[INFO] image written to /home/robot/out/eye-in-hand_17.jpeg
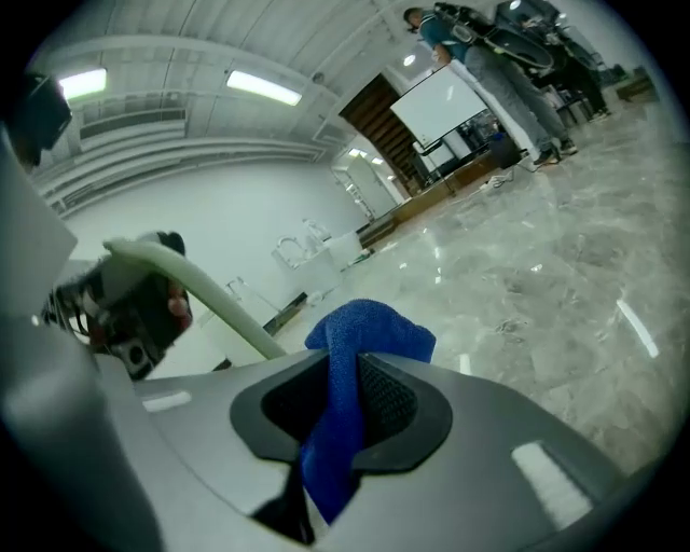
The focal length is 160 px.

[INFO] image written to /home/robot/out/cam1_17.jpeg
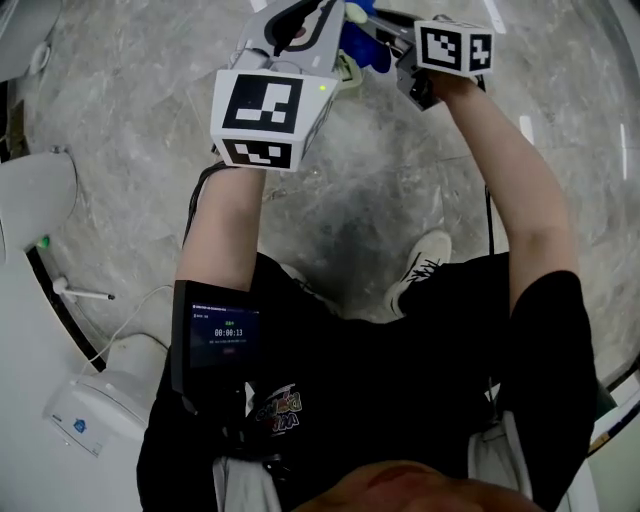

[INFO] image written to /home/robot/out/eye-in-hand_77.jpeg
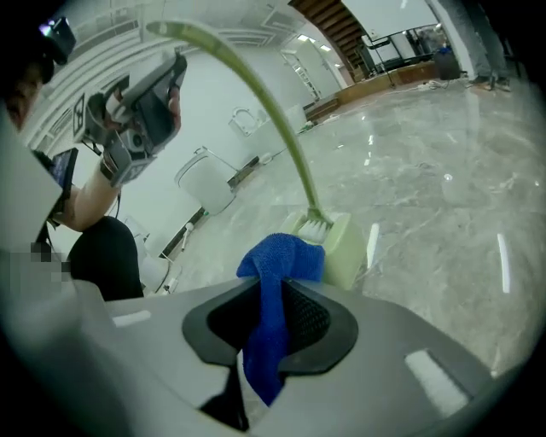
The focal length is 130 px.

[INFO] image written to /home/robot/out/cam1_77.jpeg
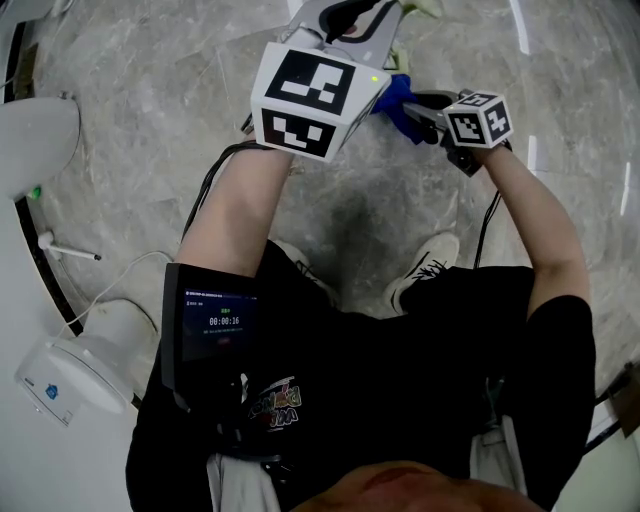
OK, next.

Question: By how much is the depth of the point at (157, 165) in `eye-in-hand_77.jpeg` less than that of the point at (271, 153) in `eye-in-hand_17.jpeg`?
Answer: 1.2 m

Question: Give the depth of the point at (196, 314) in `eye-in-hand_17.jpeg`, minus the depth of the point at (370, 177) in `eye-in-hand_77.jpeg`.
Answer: 0.9 m

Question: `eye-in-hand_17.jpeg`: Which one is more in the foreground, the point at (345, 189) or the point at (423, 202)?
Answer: the point at (423, 202)

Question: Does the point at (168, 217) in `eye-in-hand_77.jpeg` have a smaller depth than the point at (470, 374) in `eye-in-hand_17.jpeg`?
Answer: nope

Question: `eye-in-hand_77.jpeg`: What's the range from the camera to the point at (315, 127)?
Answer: approximately 1.4 m

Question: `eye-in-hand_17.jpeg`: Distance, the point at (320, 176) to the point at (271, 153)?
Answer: approximately 1.4 m

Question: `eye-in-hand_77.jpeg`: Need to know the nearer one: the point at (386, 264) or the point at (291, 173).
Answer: the point at (386, 264)

